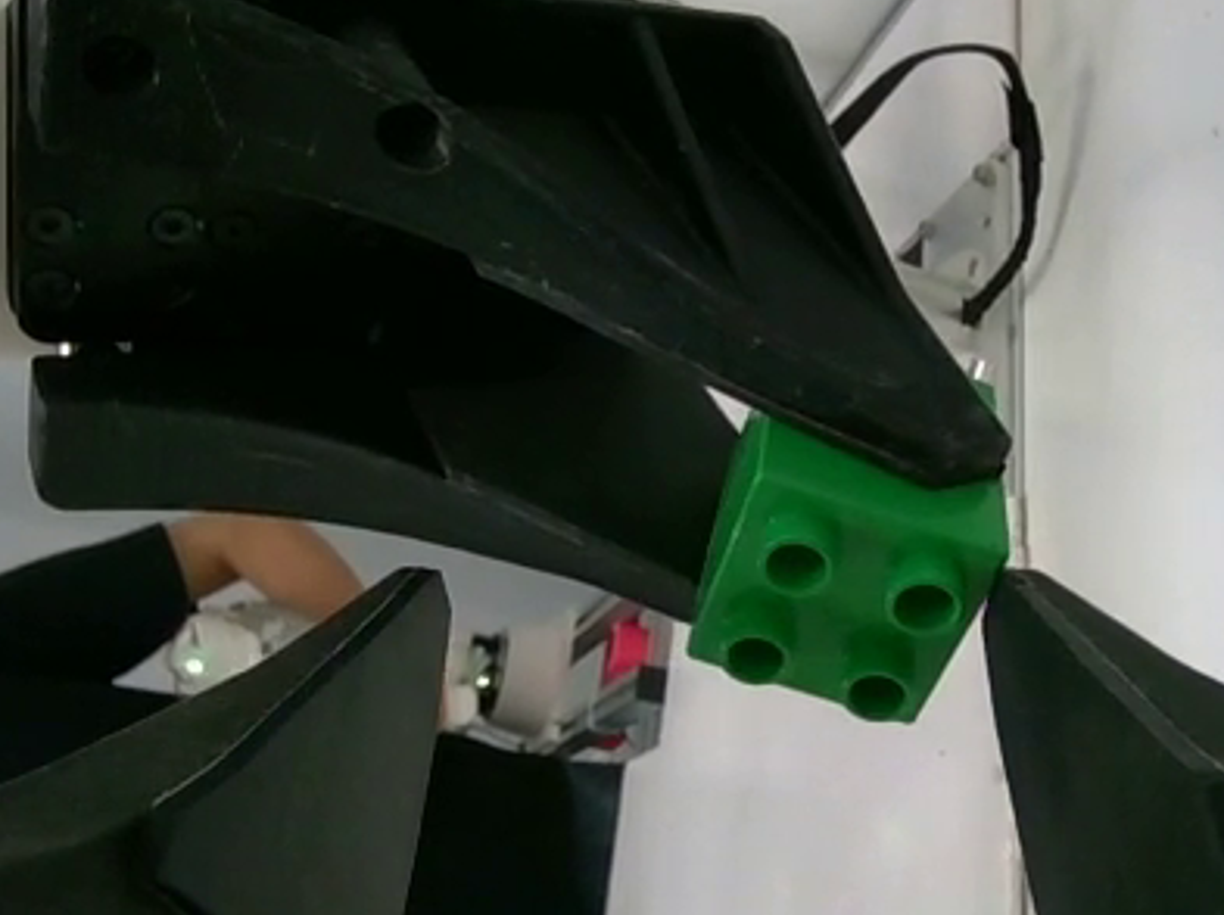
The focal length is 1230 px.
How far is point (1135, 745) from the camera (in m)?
0.10
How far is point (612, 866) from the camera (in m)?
1.05
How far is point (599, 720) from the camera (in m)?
1.08
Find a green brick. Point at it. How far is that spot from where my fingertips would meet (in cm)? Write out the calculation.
Where the fingertips would meet: at (715, 591), depth ≈ 14.9 cm
Green brick: at (851, 571), depth ≈ 14.8 cm
Ahead = object depth − fingertip depth = 14.8 − 14.9 = -0.1 cm
Right of the fingertips ≈ 1.6 cm
Down from the fingertips ≈ -0.3 cm
Distance = √(ahead² + right² + down²) = √((-0.1)² + 1.6² + (-0.3)²) = 1.6 cm
